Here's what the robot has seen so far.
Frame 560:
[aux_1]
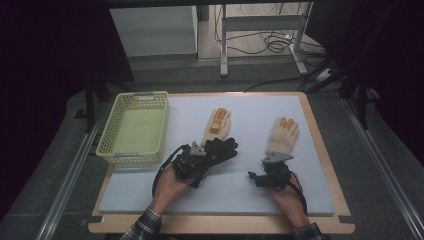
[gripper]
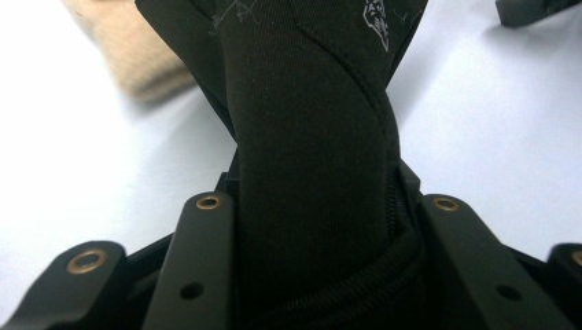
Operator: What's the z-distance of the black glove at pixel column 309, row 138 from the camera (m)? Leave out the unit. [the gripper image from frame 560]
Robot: 0.068
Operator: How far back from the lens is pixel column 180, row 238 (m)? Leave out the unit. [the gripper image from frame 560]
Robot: 0.064
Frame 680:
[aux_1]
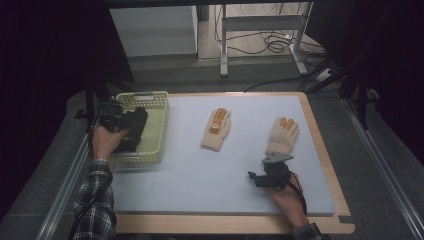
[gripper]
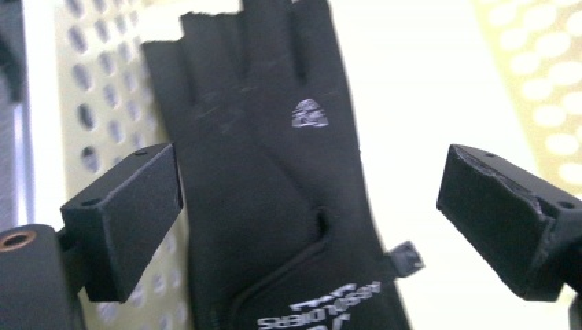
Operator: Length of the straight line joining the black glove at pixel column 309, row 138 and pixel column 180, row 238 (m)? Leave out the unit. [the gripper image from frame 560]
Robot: 0.036
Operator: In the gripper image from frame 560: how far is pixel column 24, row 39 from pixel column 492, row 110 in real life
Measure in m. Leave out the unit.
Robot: 0.269
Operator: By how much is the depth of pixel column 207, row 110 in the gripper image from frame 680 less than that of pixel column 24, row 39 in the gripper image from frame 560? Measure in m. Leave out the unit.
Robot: 0.027
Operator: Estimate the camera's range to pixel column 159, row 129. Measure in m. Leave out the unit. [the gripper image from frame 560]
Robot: 0.154
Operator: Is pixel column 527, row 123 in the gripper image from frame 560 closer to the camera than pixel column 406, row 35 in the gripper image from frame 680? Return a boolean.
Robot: true
